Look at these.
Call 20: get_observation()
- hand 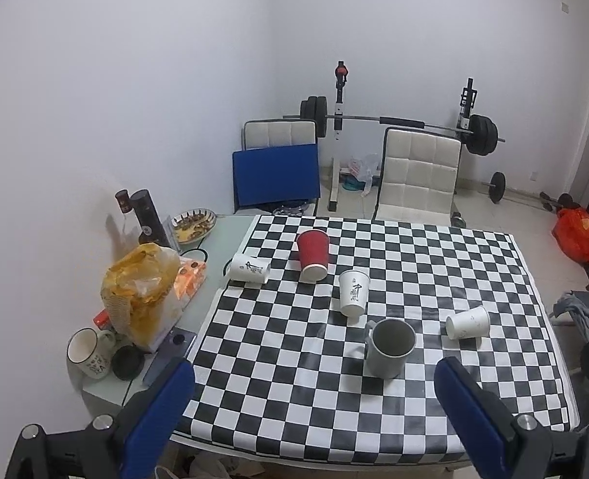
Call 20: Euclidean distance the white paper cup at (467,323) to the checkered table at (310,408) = 0.383m
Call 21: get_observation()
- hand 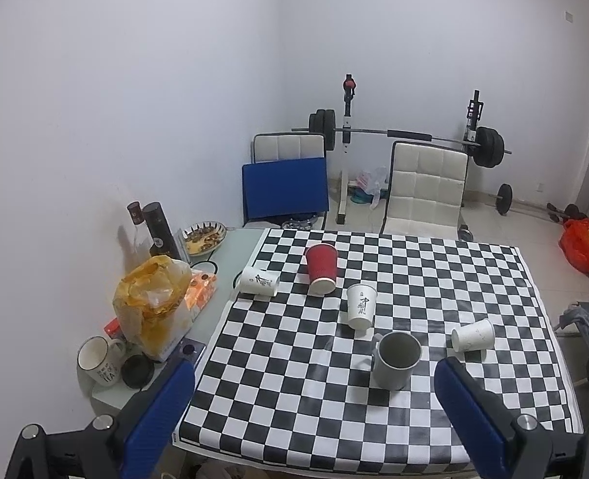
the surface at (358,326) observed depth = 0.657m
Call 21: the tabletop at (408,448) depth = 0.429m
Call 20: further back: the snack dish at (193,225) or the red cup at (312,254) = The snack dish
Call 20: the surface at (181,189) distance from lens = 1.076m
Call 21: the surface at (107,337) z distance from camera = 0.652m
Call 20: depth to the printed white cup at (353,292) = 0.650m
